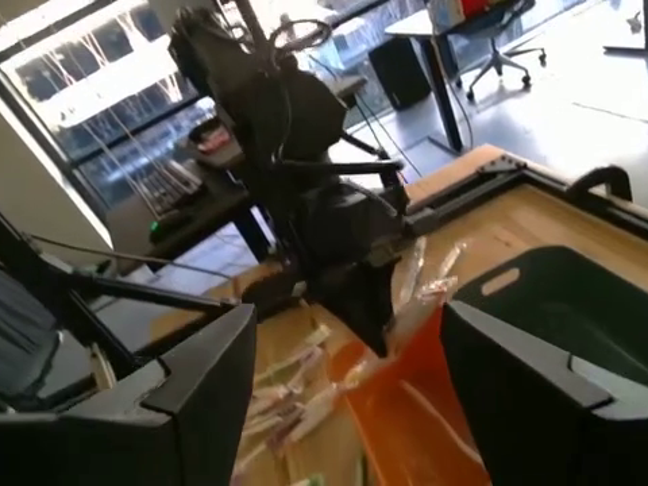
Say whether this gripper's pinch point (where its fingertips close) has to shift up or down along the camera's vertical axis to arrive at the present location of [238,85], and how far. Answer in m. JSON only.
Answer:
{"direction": "up", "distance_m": 0.152}

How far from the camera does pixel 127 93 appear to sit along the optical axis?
330.5cm

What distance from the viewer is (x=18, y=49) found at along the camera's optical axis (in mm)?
2993

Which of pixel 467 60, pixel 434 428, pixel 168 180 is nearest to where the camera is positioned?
pixel 434 428

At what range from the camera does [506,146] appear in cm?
257.1

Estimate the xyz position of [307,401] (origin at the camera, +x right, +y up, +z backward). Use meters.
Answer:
(-0.021, -0.194, -0.534)

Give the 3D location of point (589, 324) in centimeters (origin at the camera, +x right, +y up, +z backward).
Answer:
(27.9, -8.6, -46.2)

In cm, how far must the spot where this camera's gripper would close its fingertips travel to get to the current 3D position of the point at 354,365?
39.3

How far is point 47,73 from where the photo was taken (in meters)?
3.116

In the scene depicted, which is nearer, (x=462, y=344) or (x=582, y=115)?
(x=462, y=344)

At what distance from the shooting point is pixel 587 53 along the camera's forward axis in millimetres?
3123

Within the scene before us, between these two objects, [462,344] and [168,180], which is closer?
[462,344]

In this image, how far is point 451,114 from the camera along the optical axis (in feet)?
8.702

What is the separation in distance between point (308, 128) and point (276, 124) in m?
0.024

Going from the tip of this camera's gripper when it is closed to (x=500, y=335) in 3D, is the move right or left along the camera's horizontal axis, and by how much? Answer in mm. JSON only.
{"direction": "right", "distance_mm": 25}

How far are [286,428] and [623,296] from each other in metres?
0.377

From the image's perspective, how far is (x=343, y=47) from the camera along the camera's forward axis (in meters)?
3.559

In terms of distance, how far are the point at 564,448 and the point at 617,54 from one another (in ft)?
12.061

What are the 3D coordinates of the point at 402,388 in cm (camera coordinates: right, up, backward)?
(8.8, -16.2, -49.0)

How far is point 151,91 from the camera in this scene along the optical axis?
131.58 inches

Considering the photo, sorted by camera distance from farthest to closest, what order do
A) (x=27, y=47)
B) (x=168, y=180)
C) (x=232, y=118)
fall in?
1. (x=27, y=47)
2. (x=168, y=180)
3. (x=232, y=118)

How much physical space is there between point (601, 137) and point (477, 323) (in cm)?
262.2

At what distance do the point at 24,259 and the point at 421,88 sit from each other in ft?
11.037

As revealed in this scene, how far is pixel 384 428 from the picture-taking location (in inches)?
18.14

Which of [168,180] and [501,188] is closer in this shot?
[501,188]

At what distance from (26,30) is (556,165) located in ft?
11.430

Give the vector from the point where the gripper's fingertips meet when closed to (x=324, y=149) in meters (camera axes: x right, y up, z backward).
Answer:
(-0.008, 0.086, -0.208)
